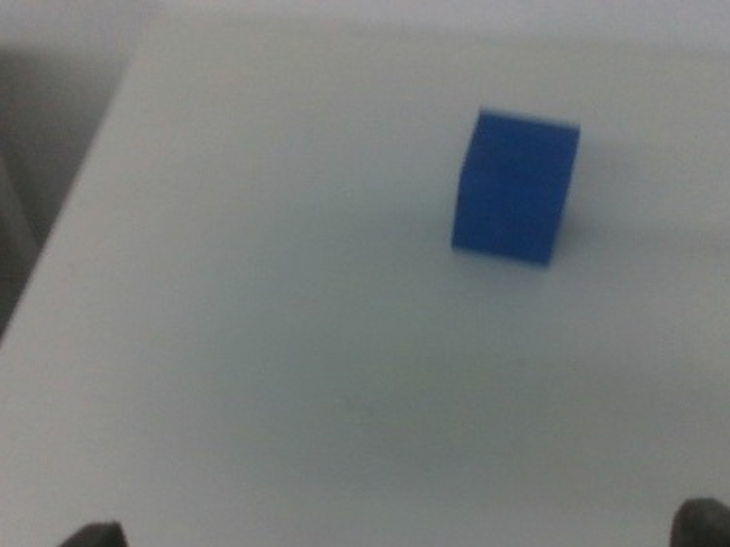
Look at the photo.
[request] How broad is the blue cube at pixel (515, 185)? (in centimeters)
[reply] 4.5
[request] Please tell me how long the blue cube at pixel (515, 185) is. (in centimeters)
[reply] 6.5
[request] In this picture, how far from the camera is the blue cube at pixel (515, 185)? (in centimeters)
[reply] 37.5
